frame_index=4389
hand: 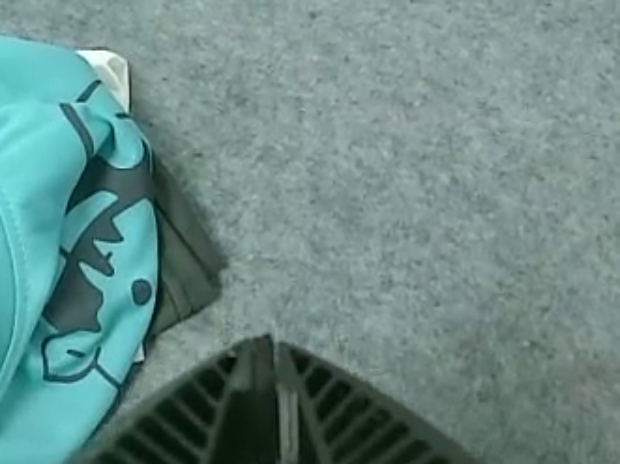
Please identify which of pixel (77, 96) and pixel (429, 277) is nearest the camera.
pixel (77, 96)
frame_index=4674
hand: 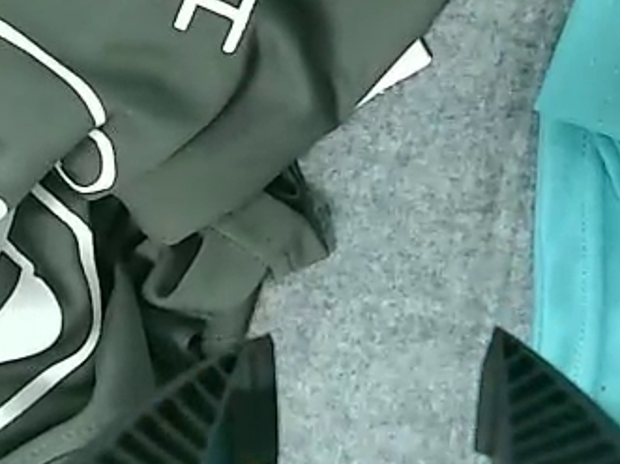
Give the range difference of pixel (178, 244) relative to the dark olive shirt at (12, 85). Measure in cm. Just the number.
4.1
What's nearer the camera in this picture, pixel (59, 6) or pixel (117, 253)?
pixel (59, 6)
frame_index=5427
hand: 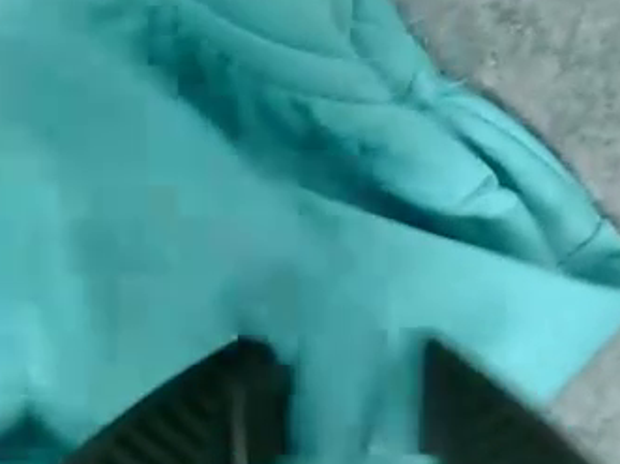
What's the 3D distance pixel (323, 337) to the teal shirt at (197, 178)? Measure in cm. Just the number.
3.4
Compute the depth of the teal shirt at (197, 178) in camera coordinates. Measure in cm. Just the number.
13.7
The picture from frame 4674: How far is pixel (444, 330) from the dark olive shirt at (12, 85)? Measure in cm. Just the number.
13.8
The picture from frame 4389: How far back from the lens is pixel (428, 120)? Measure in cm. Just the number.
41.7
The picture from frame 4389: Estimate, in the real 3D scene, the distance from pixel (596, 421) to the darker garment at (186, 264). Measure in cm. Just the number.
19.2
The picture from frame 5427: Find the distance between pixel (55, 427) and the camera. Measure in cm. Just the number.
15.0
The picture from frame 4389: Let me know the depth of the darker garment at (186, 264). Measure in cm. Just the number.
34.7
